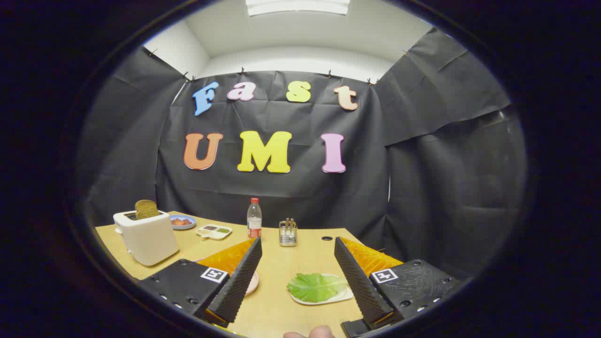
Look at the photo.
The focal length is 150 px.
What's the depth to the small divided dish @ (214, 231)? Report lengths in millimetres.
587 millimetres.
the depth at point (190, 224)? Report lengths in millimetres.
578 millimetres.
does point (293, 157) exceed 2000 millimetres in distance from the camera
No.
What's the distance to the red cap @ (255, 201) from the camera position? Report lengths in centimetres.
59.6 centimetres.
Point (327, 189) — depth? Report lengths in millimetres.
1009 millimetres.
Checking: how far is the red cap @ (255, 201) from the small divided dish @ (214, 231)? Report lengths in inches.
12.1 inches.
